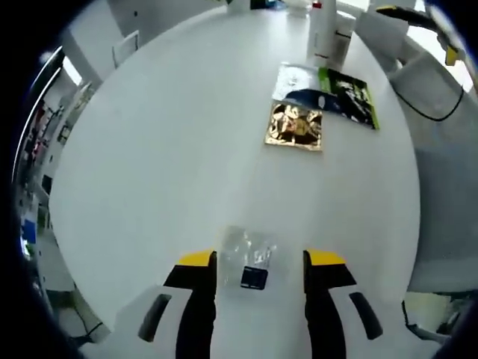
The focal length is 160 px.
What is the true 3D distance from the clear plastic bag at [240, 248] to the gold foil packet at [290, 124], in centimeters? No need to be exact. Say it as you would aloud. fourteen centimetres
